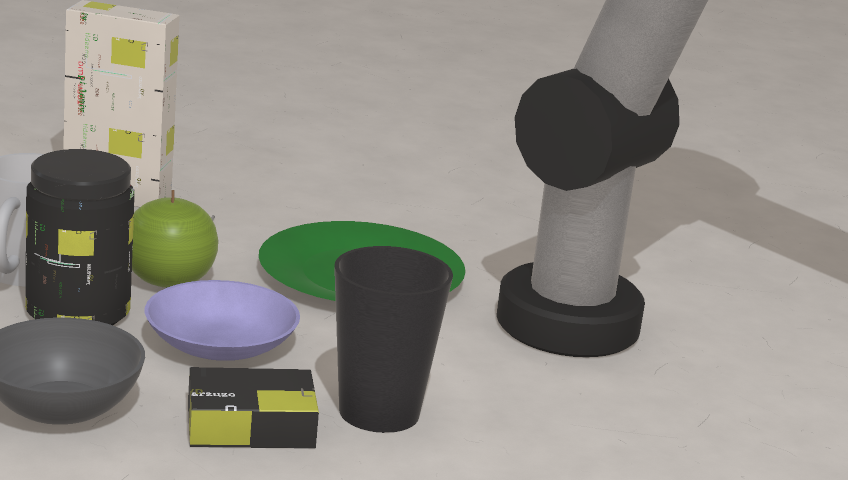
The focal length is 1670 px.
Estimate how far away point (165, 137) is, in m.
1.50
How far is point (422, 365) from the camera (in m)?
1.16
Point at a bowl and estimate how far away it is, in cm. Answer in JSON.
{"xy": [222, 318], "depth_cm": 131.0}
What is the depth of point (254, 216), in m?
1.52
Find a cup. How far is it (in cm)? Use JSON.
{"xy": [387, 333], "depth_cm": 113.8}
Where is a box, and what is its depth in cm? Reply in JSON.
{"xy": [123, 89], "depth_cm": 147.6}
